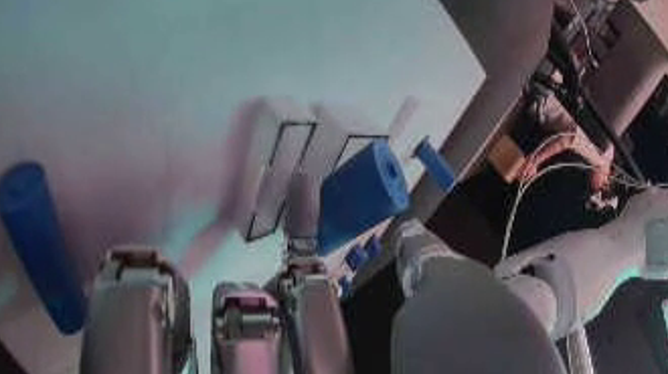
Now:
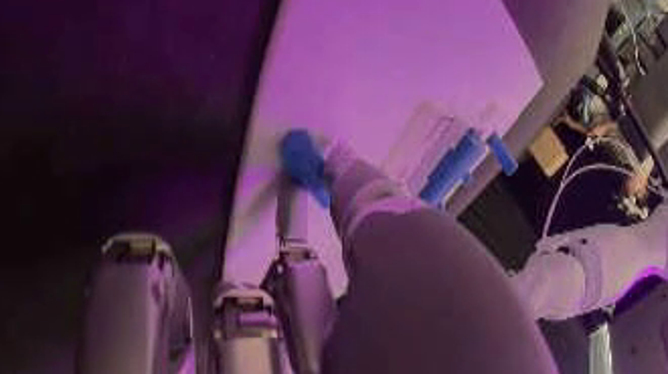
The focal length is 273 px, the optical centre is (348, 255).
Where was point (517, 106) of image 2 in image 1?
[454, 104]
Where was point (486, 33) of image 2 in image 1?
out of view
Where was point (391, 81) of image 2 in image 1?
[149, 88]
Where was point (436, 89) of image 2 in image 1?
[273, 83]
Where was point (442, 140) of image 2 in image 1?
[308, 163]
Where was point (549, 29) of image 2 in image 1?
out of view
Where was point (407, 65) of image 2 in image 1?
[172, 51]
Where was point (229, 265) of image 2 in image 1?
out of view
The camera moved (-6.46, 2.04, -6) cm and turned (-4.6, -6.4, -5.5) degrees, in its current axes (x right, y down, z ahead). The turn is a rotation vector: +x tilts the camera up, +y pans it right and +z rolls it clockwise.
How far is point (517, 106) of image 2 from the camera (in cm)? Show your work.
Same point in image 1: (454, 104)
Lens distortion: too large to triangulate
Depth ~ 27.9 cm
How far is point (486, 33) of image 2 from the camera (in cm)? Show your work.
Same point in image 1: out of view, so can't triangulate
Depth ~ 13.1 cm
